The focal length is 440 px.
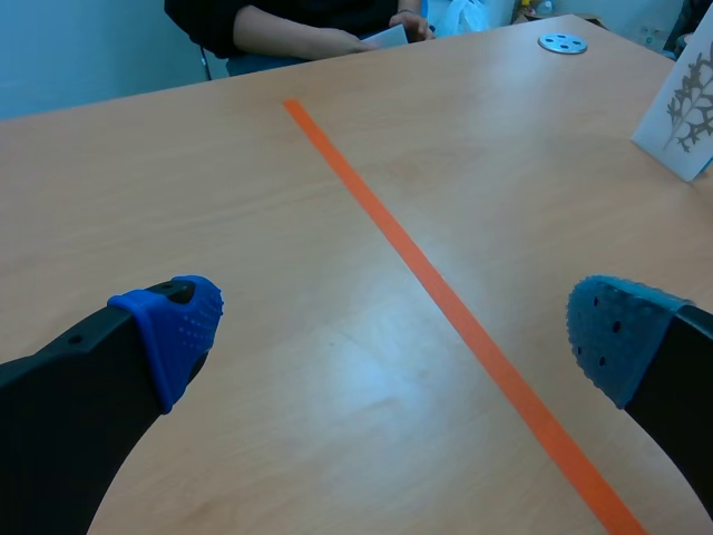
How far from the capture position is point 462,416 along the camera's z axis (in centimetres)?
28.8

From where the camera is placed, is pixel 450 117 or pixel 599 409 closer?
pixel 599 409

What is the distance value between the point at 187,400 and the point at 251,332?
6.3 centimetres

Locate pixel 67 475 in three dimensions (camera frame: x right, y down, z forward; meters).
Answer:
(-0.047, 0.032, 0.070)

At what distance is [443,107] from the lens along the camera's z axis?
1.731 feet

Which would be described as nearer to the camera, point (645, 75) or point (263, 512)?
point (263, 512)

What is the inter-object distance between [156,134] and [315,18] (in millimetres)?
502

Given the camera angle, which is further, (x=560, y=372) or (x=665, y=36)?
(x=665, y=36)

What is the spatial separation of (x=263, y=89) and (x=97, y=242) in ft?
0.929

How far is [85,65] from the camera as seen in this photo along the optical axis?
2.977 feet

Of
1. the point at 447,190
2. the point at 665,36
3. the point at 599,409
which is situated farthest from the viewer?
the point at 665,36

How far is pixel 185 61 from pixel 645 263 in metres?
1.077

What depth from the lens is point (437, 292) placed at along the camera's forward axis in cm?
35.2

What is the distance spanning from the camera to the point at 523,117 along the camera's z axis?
0.520 meters

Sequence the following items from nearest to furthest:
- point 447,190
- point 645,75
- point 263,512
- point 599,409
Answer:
point 263,512 < point 599,409 < point 447,190 < point 645,75

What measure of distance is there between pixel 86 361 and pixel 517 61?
0.675 m

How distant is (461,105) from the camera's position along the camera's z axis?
53.3cm

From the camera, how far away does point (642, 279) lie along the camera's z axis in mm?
367

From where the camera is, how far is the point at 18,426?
0.201 ft

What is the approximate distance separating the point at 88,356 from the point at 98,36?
42.75 inches

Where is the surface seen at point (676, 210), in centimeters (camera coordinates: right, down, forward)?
(30.9, -6.5, 42.3)

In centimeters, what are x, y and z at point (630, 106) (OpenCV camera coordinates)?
(33.8, -21.3, 54.3)

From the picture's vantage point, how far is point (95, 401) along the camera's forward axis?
75 millimetres
